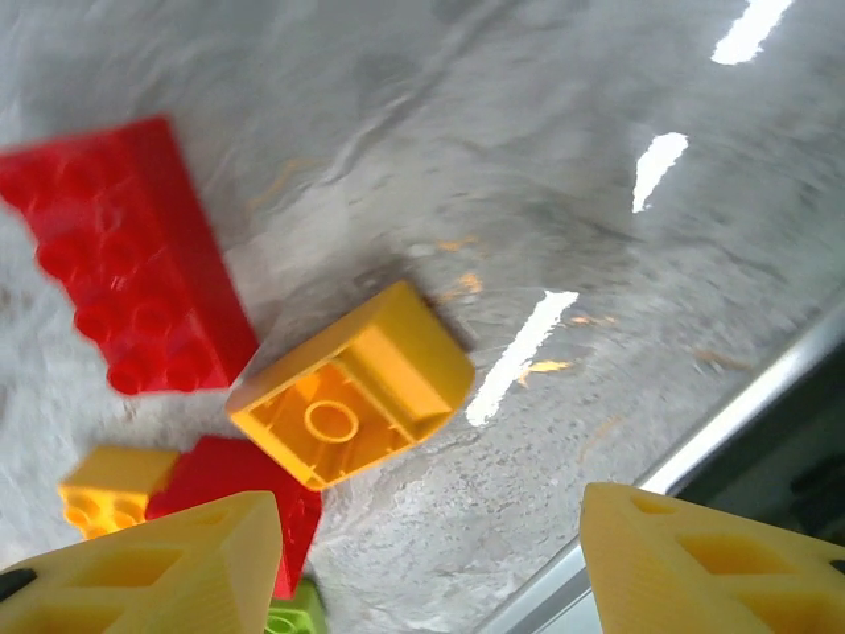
Would it be accurate to say the lime green lego @ (297, 614) is farther from the camera than the orange lego @ (365, 390)?
Answer: Yes.
Working up from the photo's lower edge, would the red lego @ (107, 201) be met later than the lime green lego @ (297, 614)?
Answer: Yes.
Would a person facing the camera see the orange lego @ (365, 390) to the right of the red lego @ (107, 201)?
Answer: No.
Suppose the image is rotated so its right edge becomes the top edge. Would the red lego @ (107, 201) be below or above the orange lego @ (365, 390)?
Answer: Below.
If a scanner read this picture from top to bottom, which of the lime green lego @ (297, 614) or the red lego @ (107, 201) would get scanned first?
Answer: The red lego.
If the true camera distance of the lime green lego @ (297, 614) were mistakenly recorded as the distance of the red lego @ (107, 201), would the recorded value for the red lego @ (107, 201) be too high or too low?
Answer: Too high.
